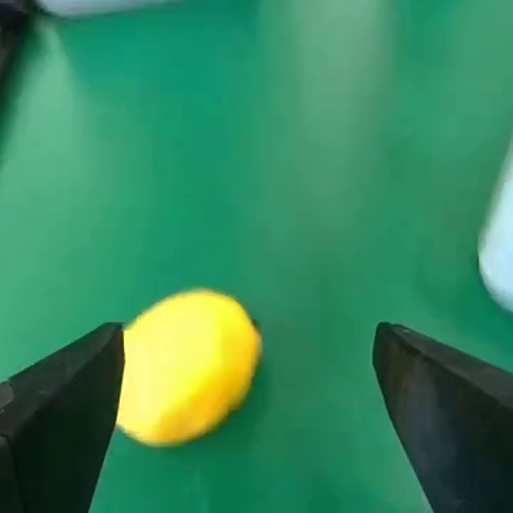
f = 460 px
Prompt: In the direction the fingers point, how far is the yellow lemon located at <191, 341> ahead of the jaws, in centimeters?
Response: approximately 5.3 centimeters

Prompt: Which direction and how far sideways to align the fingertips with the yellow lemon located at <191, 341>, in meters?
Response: 0.017 meters left

